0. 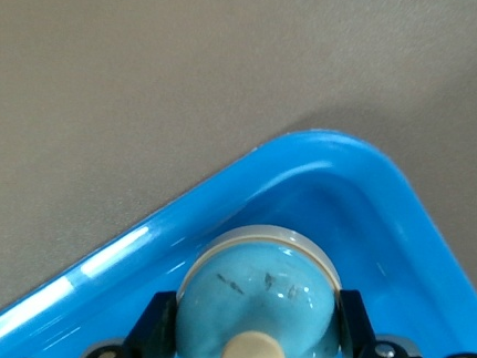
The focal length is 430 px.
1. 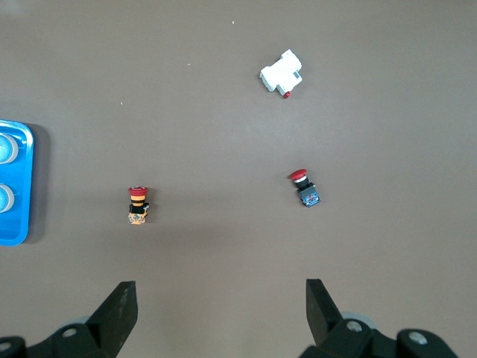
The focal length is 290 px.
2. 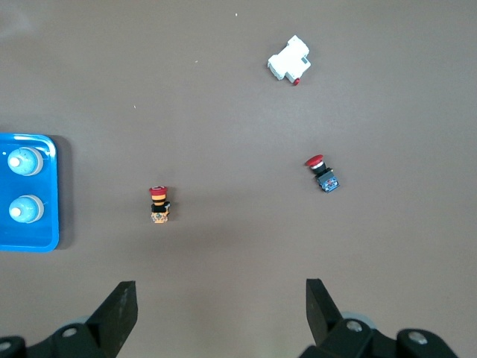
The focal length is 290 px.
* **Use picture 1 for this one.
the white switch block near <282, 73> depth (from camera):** 58.3 cm
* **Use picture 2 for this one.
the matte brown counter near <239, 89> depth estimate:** 62.4 cm
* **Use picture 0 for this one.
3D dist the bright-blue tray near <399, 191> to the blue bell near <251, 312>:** 6.4 cm
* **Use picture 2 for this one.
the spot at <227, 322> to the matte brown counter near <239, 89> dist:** 53.9 cm
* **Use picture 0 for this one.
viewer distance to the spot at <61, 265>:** 20.1 cm
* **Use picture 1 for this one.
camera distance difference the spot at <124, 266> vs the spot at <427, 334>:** 55.7 cm
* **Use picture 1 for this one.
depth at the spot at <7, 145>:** 59.4 cm
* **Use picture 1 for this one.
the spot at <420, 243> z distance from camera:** 66.0 cm
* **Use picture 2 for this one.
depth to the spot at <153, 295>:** 68.3 cm
